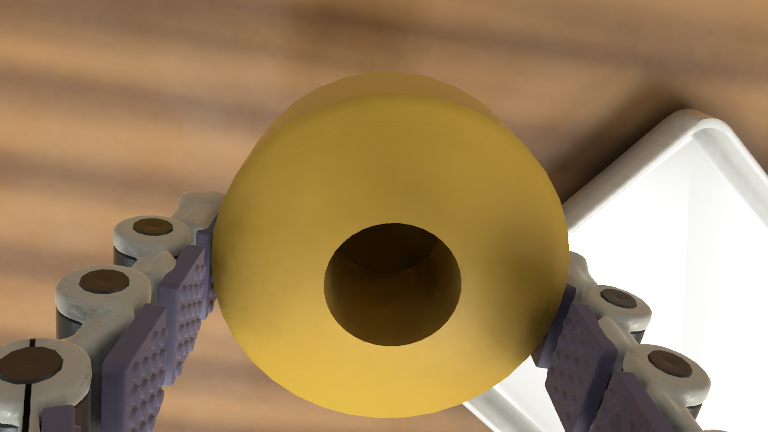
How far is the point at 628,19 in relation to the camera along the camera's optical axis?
22.1 cm

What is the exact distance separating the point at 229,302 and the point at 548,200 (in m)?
0.07

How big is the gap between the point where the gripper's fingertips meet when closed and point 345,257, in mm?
17

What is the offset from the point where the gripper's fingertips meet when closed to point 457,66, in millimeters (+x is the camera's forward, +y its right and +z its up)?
(76, 27, 70)

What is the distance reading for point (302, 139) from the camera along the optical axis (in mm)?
121

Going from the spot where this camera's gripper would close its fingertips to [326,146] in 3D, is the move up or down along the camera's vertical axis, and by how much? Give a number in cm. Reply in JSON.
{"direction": "up", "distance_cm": 3.0}

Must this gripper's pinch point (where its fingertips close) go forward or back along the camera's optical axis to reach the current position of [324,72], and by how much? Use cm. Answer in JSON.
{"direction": "forward", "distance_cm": 7.6}

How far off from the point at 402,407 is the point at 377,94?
0.07 m

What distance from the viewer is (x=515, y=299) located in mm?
132

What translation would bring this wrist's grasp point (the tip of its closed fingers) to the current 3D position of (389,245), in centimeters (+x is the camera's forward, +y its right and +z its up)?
(1.3, 0.2, 0.9)

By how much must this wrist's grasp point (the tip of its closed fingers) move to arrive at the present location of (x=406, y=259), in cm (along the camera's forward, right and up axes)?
(1.5, 0.6, 0.5)

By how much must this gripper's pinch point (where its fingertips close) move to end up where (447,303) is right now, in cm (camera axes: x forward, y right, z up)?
(-1.3, 1.4, -0.2)

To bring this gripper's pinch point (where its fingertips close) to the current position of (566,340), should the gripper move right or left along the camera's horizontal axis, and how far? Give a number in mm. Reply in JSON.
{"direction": "right", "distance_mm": 39}

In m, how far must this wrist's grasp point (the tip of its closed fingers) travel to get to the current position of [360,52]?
0.10

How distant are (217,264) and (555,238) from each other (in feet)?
0.23

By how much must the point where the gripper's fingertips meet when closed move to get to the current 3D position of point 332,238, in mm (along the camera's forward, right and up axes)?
(-25, -10, 12)

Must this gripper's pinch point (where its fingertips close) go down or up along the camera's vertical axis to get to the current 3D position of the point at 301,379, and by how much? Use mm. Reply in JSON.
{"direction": "down", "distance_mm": 20}

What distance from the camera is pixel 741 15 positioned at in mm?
221

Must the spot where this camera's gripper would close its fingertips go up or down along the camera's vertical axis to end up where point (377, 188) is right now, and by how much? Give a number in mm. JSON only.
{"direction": "up", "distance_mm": 22}

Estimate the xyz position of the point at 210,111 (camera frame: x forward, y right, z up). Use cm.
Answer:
(22.9, -6.3, 3.8)
